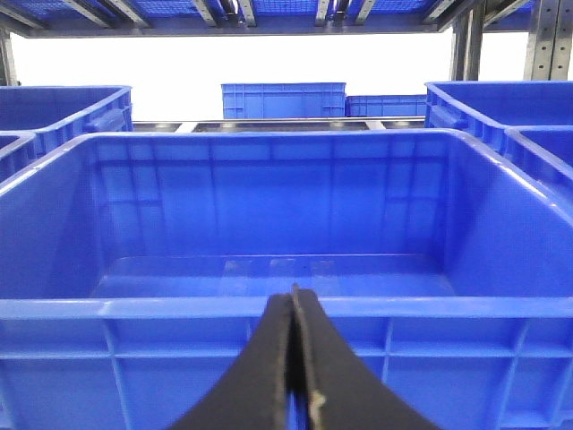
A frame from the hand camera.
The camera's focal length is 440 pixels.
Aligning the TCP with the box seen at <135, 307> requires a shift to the left.
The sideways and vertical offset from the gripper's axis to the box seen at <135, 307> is 2.9 inches to the left and 1.9 inches down.
